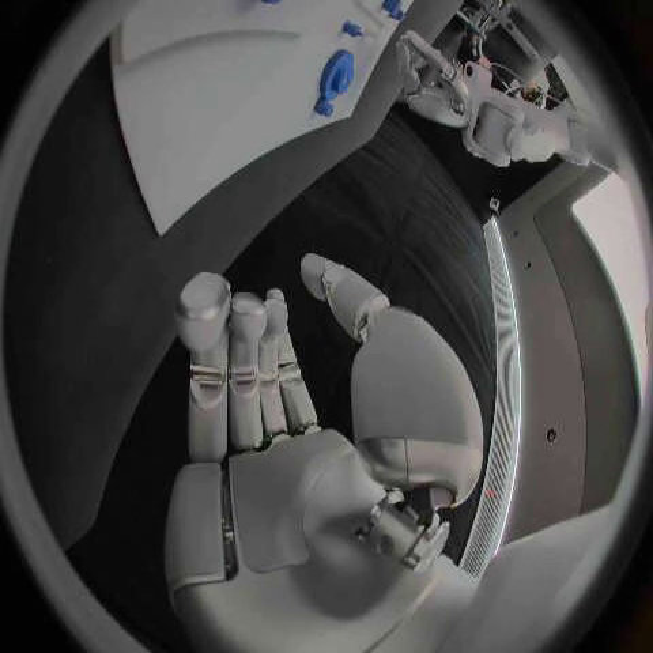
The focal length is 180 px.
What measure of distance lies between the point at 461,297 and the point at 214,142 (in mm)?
1509

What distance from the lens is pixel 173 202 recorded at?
0.116m

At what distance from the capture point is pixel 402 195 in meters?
1.108

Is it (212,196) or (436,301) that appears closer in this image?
(212,196)

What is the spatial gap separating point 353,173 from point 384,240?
417 mm

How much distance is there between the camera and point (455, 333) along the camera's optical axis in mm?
1008

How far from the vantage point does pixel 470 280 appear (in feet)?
3.953

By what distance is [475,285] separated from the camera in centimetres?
122.7

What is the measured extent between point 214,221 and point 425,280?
112.0cm

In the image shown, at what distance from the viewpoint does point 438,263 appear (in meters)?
1.092

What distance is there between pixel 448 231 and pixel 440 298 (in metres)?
0.590

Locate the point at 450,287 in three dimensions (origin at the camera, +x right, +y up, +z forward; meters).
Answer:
(0.904, 0.214, 1.088)

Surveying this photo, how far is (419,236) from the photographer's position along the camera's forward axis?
1079 mm

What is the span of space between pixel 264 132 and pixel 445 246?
145.7cm

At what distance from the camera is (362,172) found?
1.033 meters

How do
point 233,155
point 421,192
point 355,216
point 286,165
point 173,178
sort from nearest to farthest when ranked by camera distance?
point 173,178 < point 233,155 < point 286,165 < point 355,216 < point 421,192

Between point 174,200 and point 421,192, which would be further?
point 421,192

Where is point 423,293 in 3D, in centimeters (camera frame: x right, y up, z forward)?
(60.1, 15.4, 97.8)

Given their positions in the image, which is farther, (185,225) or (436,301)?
(436,301)

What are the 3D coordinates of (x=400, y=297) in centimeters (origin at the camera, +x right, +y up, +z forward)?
(41.7, 12.1, 91.3)

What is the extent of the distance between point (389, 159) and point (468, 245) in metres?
0.943

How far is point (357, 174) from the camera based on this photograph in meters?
1.011

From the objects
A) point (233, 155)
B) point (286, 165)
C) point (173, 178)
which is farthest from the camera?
point (286, 165)
